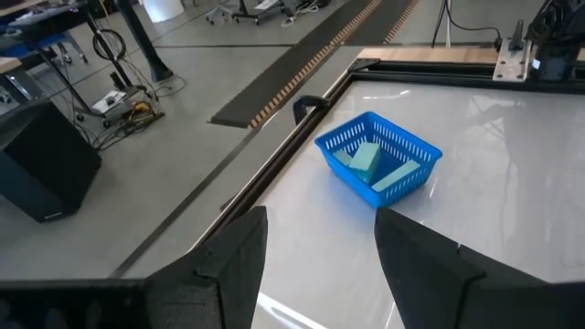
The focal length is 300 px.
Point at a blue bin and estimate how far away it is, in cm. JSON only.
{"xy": [413, 144], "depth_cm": 42.5}
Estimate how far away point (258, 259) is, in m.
0.089
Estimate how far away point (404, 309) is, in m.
0.084
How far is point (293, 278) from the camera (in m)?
0.371
